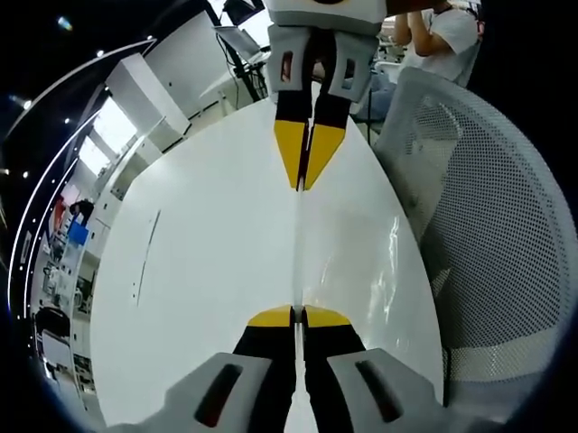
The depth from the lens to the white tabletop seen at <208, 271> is 300 mm.
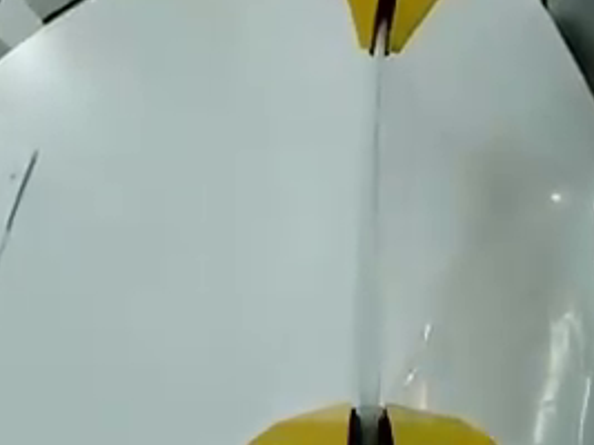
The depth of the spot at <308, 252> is 290 mm.
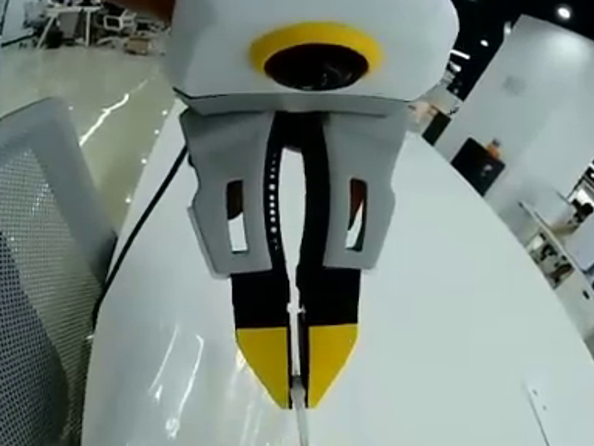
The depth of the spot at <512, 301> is 608 mm.
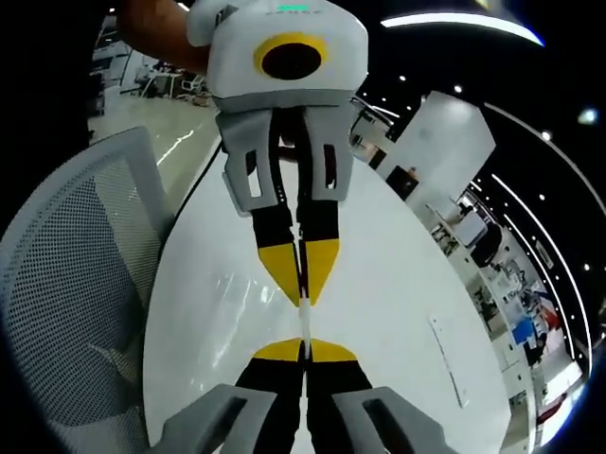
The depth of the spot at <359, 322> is 320 mm.
